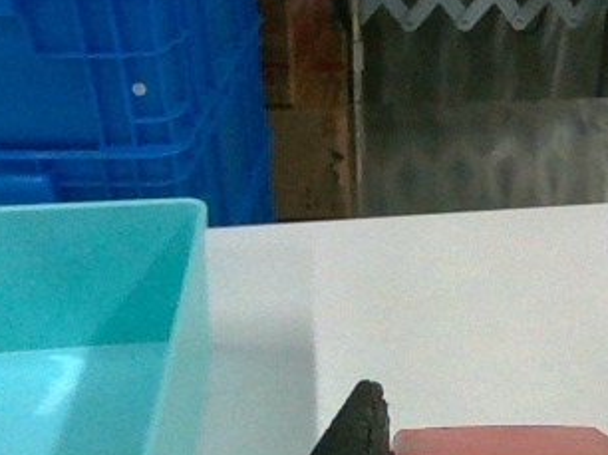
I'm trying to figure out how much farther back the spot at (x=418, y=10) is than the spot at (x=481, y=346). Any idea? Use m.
1.010 m.

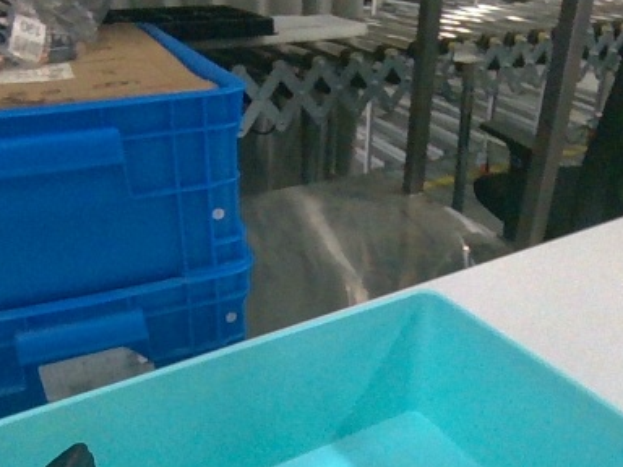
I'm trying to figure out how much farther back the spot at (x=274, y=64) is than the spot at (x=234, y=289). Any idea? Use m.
0.956 m.

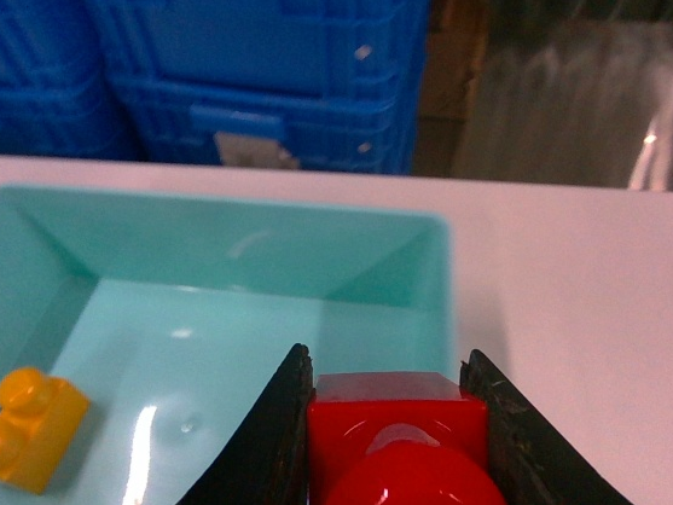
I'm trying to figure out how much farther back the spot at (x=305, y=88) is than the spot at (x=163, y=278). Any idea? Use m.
0.092 m.

